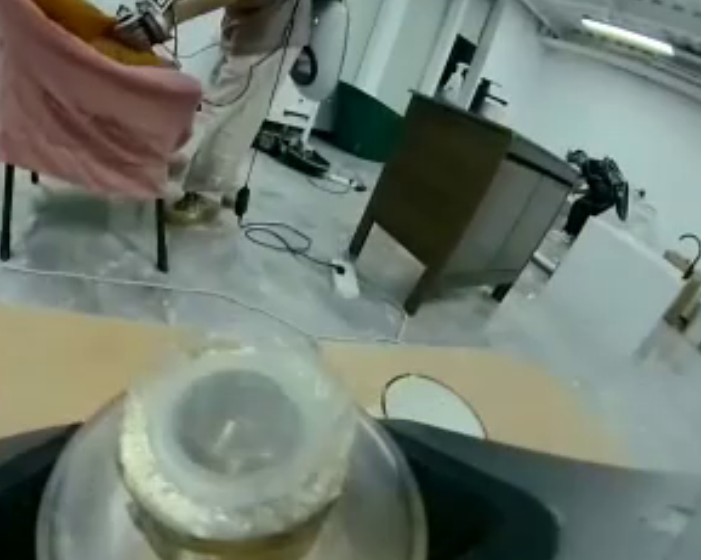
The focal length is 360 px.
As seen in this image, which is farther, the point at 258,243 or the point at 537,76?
the point at 537,76

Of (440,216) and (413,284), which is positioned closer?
(440,216)

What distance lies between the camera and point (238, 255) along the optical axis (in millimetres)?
1346

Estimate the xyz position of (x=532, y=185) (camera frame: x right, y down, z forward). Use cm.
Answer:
(74.3, -36.3, 146.6)

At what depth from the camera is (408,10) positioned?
13.285ft

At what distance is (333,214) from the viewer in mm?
2167

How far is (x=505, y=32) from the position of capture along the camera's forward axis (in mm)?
4978

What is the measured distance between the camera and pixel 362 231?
1.755 m

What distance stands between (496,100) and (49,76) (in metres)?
1.757

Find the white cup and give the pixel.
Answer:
[435, 406]

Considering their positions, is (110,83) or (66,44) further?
(110,83)

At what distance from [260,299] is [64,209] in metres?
0.831

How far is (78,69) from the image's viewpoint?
600 mm

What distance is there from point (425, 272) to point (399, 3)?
3.945m

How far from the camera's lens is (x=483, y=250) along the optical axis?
154.3 cm

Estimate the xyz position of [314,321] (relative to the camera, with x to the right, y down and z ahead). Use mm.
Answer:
(-118, 139, 1231)

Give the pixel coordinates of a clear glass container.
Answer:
(229, 536)

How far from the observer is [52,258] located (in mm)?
860

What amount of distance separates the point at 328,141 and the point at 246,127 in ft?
10.100
